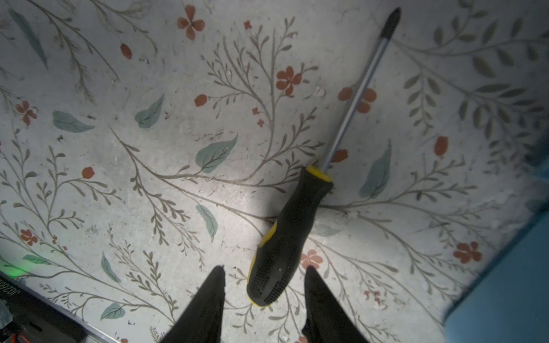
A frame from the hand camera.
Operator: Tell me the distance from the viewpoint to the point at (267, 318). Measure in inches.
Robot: 5.9 inches
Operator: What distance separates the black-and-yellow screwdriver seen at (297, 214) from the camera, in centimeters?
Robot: 10.3 centimeters
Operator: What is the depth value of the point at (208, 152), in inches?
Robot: 4.6 inches
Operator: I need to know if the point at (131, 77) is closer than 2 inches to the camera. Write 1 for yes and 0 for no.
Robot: 0
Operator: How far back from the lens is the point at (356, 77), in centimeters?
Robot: 9.7 centimeters
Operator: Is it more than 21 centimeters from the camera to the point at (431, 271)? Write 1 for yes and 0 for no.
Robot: 0
